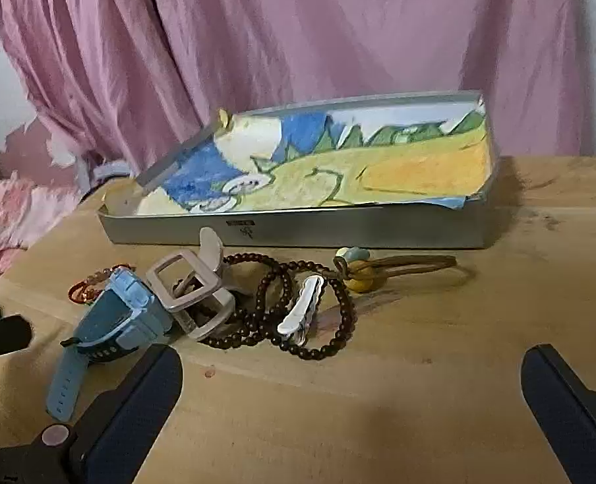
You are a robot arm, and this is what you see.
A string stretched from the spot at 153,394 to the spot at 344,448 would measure 10.2 cm.
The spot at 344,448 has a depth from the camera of 15.9 cm.
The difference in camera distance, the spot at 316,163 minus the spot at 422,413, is 24.7 cm.
